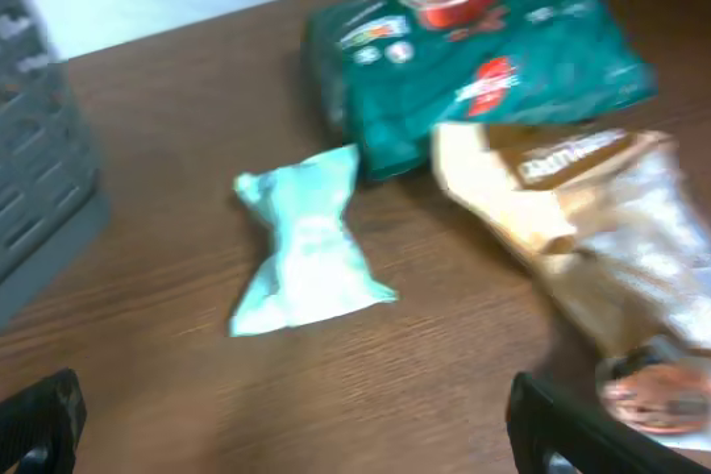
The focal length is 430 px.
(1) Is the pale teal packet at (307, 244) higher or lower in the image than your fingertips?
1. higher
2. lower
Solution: 1. higher
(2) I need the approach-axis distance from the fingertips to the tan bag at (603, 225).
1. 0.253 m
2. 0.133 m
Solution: 2. 0.133 m
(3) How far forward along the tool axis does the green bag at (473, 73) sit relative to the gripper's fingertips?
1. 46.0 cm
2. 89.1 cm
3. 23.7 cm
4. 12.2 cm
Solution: 3. 23.7 cm
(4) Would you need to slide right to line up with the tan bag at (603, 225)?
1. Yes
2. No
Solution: 1. Yes
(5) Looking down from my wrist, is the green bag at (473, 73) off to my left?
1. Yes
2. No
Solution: 2. No
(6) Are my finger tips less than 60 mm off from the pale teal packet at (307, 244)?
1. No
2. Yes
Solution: 1. No
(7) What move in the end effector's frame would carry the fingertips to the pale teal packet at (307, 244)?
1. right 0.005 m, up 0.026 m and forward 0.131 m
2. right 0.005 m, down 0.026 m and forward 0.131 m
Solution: 2. right 0.005 m, down 0.026 m and forward 0.131 m
